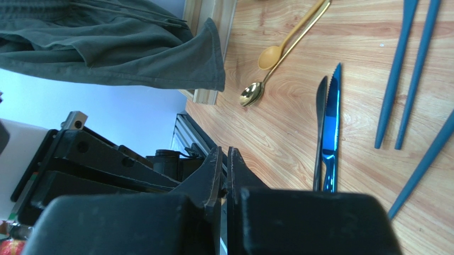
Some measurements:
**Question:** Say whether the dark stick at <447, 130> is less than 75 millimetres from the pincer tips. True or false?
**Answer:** false

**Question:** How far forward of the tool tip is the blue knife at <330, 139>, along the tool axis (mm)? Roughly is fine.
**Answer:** 80

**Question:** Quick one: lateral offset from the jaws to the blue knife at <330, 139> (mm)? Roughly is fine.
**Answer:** right by 127

